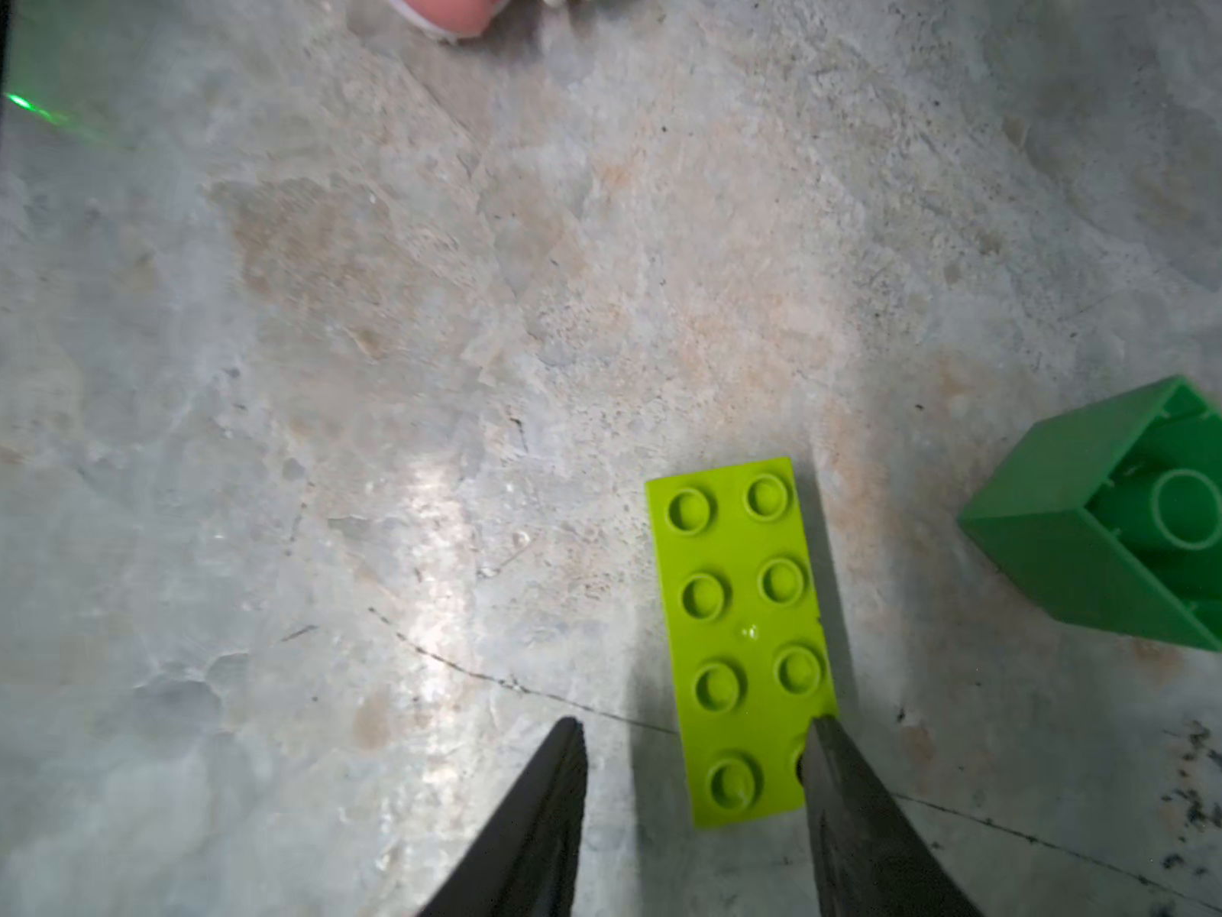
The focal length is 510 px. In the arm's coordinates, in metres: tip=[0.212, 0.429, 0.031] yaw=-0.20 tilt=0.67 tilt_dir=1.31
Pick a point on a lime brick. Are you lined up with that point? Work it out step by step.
Lime brick: at (743, 635)
Where the gripper would land if lowered straight down: (686, 737)
Error right in the picture ≈ 0.012 m
Error up in the picture ≈ 0.019 m
Picture right, in the arm's axes = (cos(yaw), sin(yaw)) = (cos(-0.20), sin(-0.20)) = (0.980, -0.199)
Picture up, in the arm's axes = (-sin(yaw), cos(yaw)) = (0.199, 0.980)
Move = error right × picture right + error up × picture up = 0.012 × (0.980, -0.199) + 0.019 × (0.199, 0.980) = (0.016, 0.016) m
Target = tip + move = (0.212, 0.429) + (0.016, 0.016) = (0.228, 0.445) m
Distance to move = √(0.016² + 0.016²) = 0.023 m
Lined up (within 0.02 m)? 0.023 ≥ 0.02, so no
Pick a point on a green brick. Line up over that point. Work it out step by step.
Green brick: at (1128, 516)
Where the gripper would land if lowered straight down: (686, 737)
Error right in the picture ≈ 0.082 m
Error up in the picture ≈ 0.040 m
Picture right, in the arm's axes = (cos(yaw), sin(yaw)) = (cos(-0.20), sin(-0.20)) = (0.980, -0.199)
Picture up, in the arm's axes = (-sin(yaw), cos(yaw)) = (0.199, 0.980)
Move = error right × picture right + error up × picture up = 0.082 × (0.980, -0.199) + 0.040 × (0.199, 0.980) = (0.088, 0.023) m
Target = tip + move = (0.212, 0.429) + (0.088, 0.023) = (0.300, 0.452) m
Distance to move = √(0.088² + 0.023²) = 0.091 m
Lined up already (within 0.02 m)? 0.091 ≥ 0.02, so no
